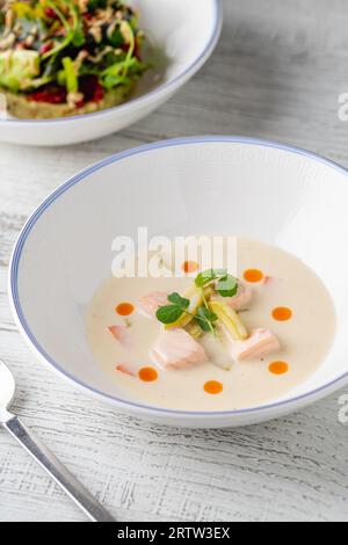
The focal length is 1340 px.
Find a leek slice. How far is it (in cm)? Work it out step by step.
Pixel: (230, 319)
Endpoints: (214, 300), (245, 338)
Span in the image = sqrt((245 - 214)^2 + (338 - 300)^2) = 49 px
Real span ≈ 3.1 cm
Depth = focal length * real span / span in the image = 1340 * 3.1 / 49 = 84.8 cm
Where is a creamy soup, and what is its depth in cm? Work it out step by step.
Pixel: (217, 340)
Endpoints: (92, 349), (333, 317)
Span in the image = sqrt((333 - 92)^2 + (349 - 317)^2) = 243 px
Real span ≈ 15.8 cm
Depth = focal length * real span / span in the image = 1340 * 15.8 / 243 = 87.1 cm
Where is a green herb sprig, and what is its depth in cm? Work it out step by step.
Pixel: (219, 280)
Endpoints: (198, 275), (237, 288)
Span in the image = sqrt((237 - 198)^2 + (288 - 275)^2) = 41 px
Real span ≈ 2.7 cm
Depth = focal length * real span / span in the image = 1340 * 2.7 / 41 = 88.2 cm
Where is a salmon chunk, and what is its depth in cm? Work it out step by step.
Pixel: (178, 350)
Endpoints: (153, 347), (205, 354)
Span in the image = sqrt((205 - 153)^2 + (354 - 347)^2) = 52 px
Real span ≈ 3.3 cm
Depth = focal length * real span / span in the image = 1340 * 3.3 / 52 = 85.0 cm
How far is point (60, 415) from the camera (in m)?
0.854
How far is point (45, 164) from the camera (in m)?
1.070
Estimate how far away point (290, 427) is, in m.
0.840
